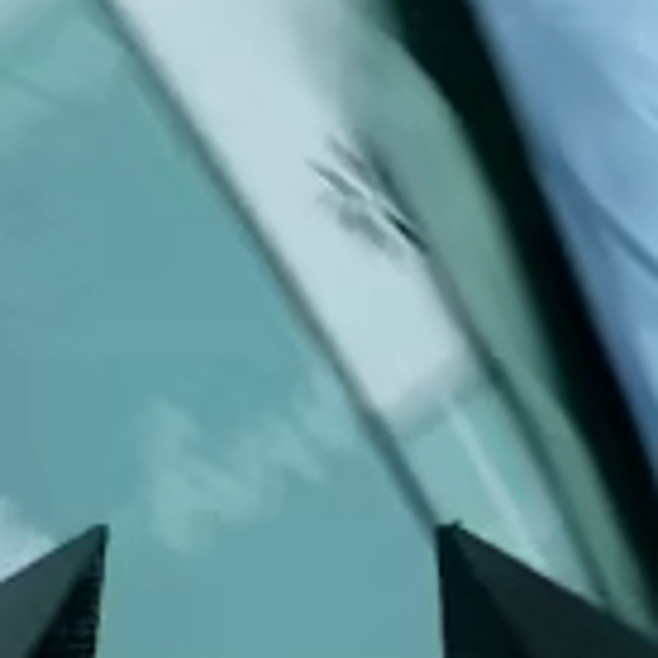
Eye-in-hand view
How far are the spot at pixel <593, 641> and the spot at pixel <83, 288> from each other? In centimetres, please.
Around 27cm.
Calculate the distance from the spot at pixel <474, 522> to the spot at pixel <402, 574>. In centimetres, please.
Around 4cm.
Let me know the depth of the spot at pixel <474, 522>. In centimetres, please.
Around 43cm.
